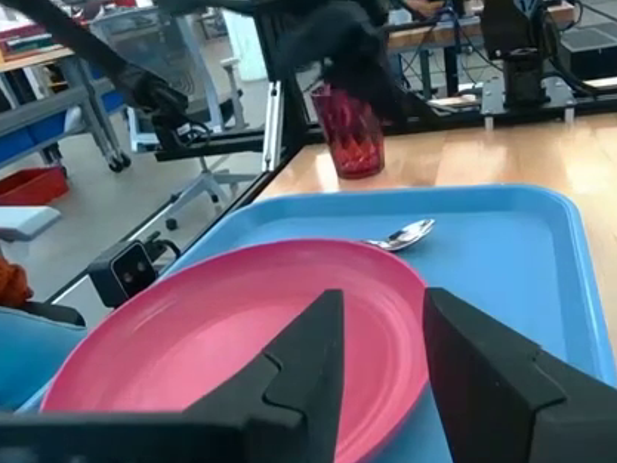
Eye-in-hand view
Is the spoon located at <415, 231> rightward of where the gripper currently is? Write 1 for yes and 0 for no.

1

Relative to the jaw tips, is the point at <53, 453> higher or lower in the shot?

Lower.

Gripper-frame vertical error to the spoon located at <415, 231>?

Down by 4 in.

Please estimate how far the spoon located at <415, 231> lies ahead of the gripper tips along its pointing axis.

Roughly 12 in.

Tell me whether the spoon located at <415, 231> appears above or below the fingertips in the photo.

Above.

